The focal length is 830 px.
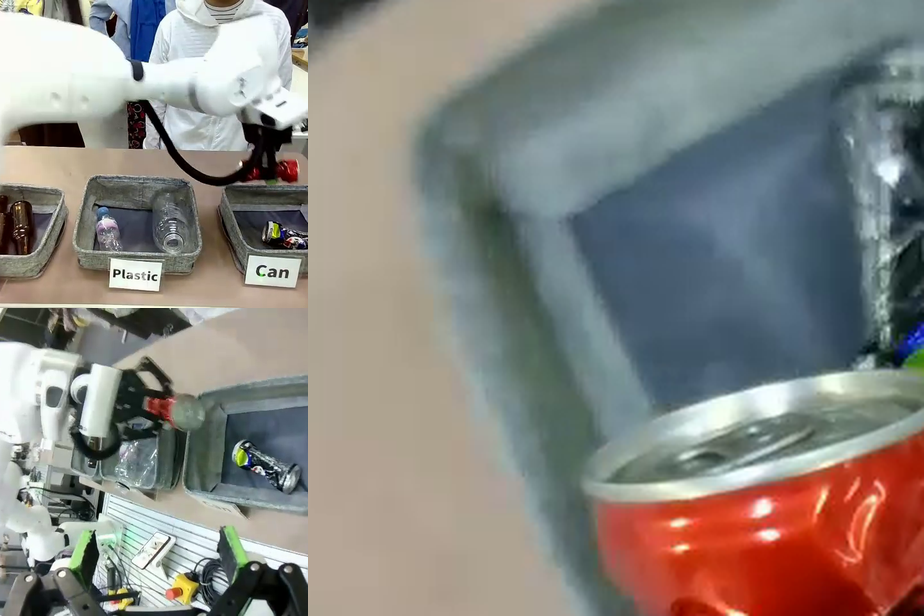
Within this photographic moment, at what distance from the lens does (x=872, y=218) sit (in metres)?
0.29

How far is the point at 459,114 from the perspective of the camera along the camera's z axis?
308 millimetres

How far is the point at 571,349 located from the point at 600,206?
6.2 cm

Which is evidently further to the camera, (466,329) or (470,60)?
(470,60)

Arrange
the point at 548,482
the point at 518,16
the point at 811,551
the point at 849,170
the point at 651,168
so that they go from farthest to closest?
the point at 518,16 > the point at 651,168 > the point at 849,170 > the point at 548,482 > the point at 811,551

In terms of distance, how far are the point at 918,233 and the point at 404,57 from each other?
27.3cm

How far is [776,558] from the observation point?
102mm

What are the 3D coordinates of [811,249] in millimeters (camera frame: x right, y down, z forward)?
(76, -24, 322)

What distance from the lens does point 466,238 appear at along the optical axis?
30.4 cm

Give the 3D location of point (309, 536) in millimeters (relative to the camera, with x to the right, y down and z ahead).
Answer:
(-162, 112, 399)

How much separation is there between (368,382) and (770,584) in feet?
1.07

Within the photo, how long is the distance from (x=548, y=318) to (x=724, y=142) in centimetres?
10.2

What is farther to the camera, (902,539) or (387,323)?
(387,323)

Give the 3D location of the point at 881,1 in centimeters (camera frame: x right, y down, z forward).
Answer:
(10.3, -12.9, 31.4)

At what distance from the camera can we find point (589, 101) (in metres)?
0.34

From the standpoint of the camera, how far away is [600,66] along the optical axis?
12.97 inches

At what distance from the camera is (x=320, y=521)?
0.40 m

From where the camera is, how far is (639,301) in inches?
13.44

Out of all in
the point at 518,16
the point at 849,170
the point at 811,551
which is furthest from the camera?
the point at 518,16

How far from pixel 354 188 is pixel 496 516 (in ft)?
0.59

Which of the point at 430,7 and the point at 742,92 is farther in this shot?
the point at 430,7

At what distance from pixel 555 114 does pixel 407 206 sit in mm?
97

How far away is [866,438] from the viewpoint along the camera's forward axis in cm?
10.4
